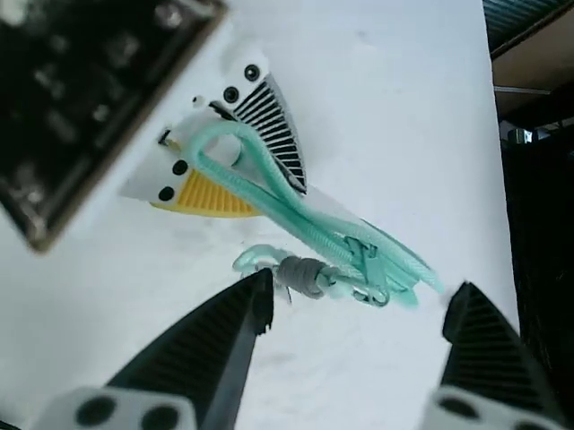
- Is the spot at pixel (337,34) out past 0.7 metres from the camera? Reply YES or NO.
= NO
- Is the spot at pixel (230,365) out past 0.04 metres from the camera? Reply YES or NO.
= YES
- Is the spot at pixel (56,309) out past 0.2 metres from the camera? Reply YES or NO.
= YES
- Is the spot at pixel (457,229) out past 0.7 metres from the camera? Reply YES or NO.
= NO
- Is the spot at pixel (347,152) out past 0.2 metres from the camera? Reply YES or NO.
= YES
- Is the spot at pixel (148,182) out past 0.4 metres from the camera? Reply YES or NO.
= NO
